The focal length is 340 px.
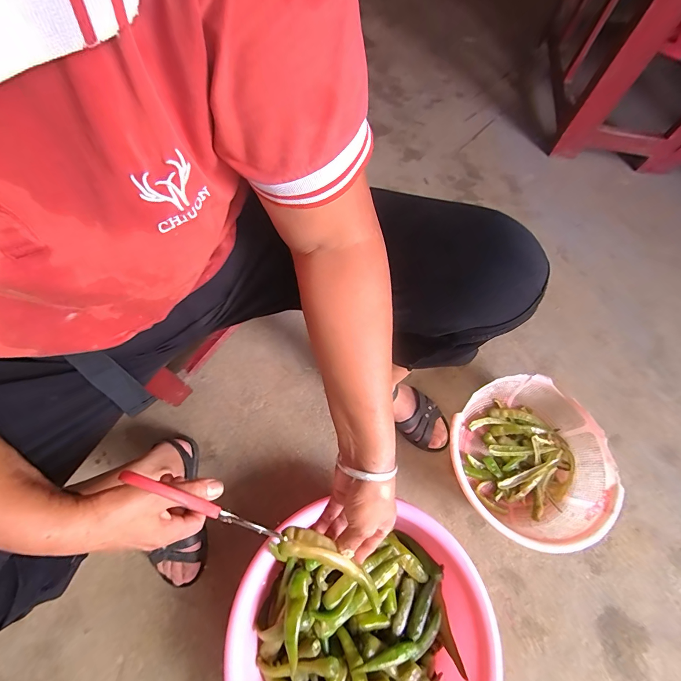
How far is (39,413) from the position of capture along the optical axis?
1.075 ft

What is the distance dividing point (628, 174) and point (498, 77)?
54.1 cm

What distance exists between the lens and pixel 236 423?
2.290 feet

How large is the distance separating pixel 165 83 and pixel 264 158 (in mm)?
59

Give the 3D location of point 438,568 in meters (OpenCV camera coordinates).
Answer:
(0.155, 0.359, 0.544)

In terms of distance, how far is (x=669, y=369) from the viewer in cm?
77.1

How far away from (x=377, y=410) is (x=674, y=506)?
733mm

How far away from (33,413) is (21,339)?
12.2 centimetres

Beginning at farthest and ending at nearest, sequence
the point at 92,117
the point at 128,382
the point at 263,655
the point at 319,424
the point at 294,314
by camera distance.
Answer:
the point at 294,314
the point at 319,424
the point at 263,655
the point at 128,382
the point at 92,117

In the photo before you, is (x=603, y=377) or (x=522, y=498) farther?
(x=603, y=377)

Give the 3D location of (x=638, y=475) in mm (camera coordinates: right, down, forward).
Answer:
(593, 268, 686)

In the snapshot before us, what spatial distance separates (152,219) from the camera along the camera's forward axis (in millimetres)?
207

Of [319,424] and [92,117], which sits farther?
[319,424]

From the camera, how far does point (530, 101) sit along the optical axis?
111.9 cm

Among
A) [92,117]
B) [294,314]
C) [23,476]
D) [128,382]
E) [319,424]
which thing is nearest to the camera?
[92,117]

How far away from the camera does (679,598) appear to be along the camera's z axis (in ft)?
1.976

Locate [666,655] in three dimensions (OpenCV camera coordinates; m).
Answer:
(0.537, 0.518, 0.567)

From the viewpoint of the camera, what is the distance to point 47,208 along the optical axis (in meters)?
0.188

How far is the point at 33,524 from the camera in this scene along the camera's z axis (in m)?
0.265

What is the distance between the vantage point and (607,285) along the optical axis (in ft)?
3.019

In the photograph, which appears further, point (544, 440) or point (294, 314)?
point (294, 314)

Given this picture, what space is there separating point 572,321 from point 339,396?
747mm

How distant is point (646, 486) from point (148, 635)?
0.936 m
